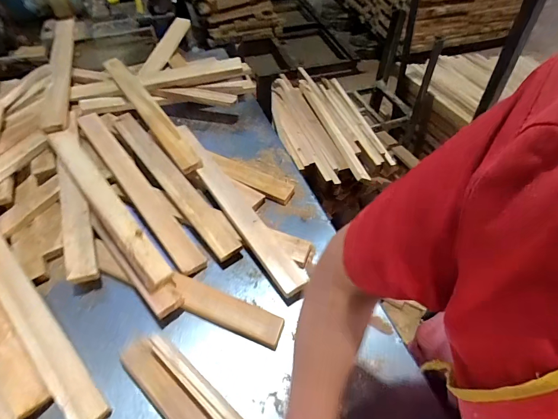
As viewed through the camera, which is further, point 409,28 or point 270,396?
point 409,28

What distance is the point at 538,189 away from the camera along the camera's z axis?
0.501ft

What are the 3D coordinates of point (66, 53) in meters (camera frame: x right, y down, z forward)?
(-0.680, -0.500, 1.070)

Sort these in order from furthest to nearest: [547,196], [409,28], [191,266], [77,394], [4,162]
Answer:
[409,28] → [4,162] → [191,266] → [77,394] → [547,196]

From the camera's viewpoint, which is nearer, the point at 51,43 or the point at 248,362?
the point at 248,362

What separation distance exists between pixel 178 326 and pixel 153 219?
236 mm

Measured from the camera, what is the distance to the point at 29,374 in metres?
0.526

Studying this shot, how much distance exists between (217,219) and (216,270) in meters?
0.110

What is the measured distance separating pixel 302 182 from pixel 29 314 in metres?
0.613

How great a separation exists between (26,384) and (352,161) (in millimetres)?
979

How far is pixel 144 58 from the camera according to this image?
130.2 cm

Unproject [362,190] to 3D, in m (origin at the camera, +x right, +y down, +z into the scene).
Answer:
(0.366, -0.082, 1.469)

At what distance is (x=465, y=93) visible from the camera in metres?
1.417

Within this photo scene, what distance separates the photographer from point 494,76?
1125 mm

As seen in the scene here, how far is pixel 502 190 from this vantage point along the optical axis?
0.165 metres

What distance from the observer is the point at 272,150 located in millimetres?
947

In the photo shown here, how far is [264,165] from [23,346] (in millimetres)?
604

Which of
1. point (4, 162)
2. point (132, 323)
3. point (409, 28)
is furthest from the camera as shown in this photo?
point (409, 28)

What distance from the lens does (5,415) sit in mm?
488

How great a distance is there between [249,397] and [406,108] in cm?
148.7

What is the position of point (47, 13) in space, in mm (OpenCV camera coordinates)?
(-832, -702, 1201)

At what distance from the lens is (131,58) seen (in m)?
1.257

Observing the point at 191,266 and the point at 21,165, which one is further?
the point at 21,165
